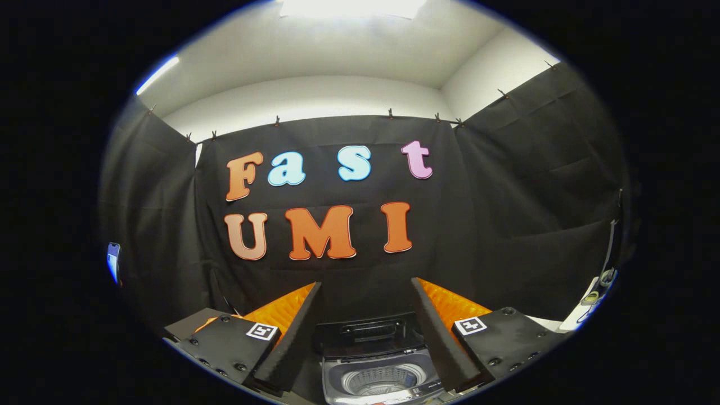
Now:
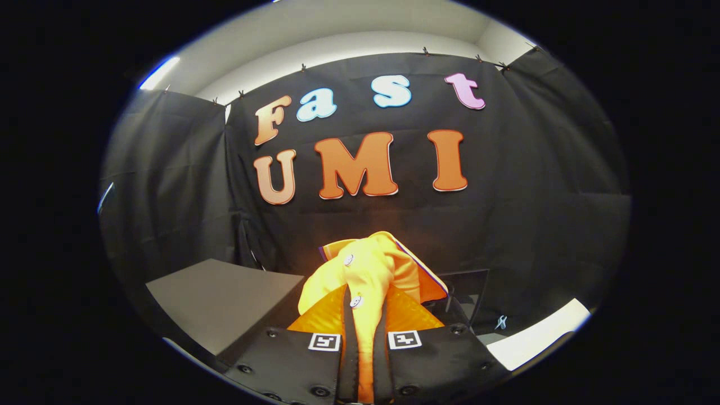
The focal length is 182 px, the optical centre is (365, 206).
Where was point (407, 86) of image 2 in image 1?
[368, 159]
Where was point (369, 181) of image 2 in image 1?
[332, 247]
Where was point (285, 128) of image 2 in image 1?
[256, 189]
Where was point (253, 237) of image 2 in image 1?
[226, 285]
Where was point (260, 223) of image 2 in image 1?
[230, 272]
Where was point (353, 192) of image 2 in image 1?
[319, 255]
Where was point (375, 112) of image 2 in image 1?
[339, 185]
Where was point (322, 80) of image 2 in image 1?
[294, 141]
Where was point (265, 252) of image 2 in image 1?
[236, 298]
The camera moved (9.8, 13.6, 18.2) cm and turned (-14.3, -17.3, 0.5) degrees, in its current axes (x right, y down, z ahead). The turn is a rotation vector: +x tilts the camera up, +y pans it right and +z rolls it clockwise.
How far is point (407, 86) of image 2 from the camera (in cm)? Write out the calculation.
Match in image 1: (368, 159)
Lens distortion: too large to triangulate
Depth ≈ 74.2 cm
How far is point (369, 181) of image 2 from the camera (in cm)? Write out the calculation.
Match in image 1: (332, 247)
Lens distortion: too large to triangulate
Depth ≈ 82.5 cm
